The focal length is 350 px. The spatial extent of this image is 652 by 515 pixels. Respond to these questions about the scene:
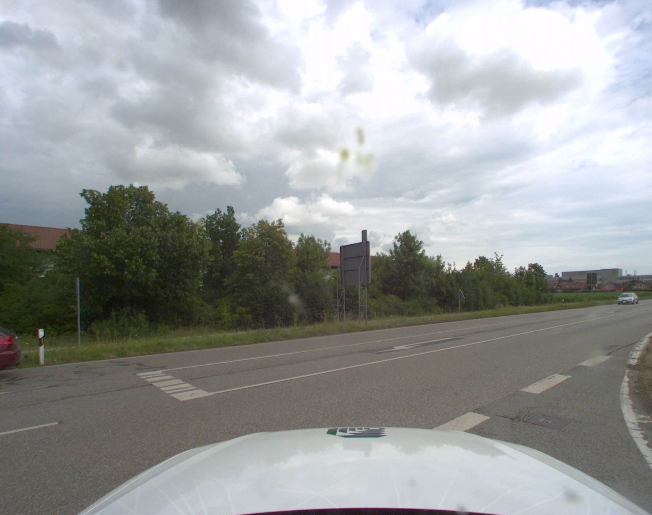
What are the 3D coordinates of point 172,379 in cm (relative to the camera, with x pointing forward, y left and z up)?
(745, 317, -252)

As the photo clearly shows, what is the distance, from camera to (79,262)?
18.2 meters

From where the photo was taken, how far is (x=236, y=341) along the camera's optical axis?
1415cm

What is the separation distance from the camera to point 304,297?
1007 inches

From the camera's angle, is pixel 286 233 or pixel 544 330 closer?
pixel 544 330

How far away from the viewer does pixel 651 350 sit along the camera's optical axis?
8019 millimetres

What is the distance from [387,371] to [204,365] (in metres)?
4.88

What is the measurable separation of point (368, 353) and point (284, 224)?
17.4 meters

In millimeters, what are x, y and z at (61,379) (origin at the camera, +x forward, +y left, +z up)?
(8148, 5863, -2712)

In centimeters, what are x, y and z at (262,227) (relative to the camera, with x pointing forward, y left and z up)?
(2527, 432, 195)

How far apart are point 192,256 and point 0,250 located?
10976 mm

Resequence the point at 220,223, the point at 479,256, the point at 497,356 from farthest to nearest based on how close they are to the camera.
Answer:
the point at 479,256 → the point at 220,223 → the point at 497,356

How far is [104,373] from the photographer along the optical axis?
8.59 metres

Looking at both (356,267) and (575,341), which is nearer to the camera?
(575,341)

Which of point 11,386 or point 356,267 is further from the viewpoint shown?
point 356,267

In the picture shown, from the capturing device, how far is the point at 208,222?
29.7 meters

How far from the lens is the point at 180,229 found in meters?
21.0

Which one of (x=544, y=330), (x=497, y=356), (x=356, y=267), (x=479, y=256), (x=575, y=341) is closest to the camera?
(x=497, y=356)

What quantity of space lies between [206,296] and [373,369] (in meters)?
23.3

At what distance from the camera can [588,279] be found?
46902mm

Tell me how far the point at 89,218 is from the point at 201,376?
1713cm

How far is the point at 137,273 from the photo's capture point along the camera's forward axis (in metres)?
18.3

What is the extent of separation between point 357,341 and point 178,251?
12.2 metres
